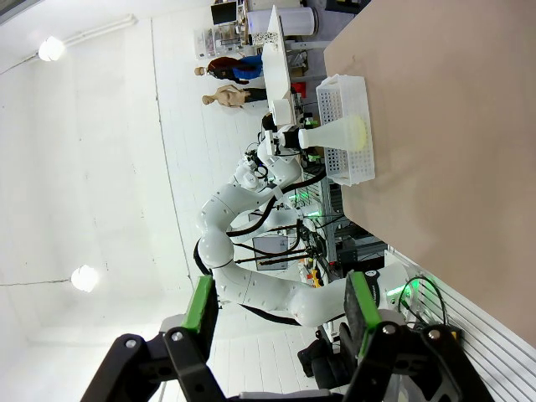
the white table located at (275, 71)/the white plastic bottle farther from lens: white table
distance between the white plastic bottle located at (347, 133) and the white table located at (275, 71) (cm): 136.2
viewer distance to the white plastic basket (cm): 87.0
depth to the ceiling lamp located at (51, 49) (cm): 326.3
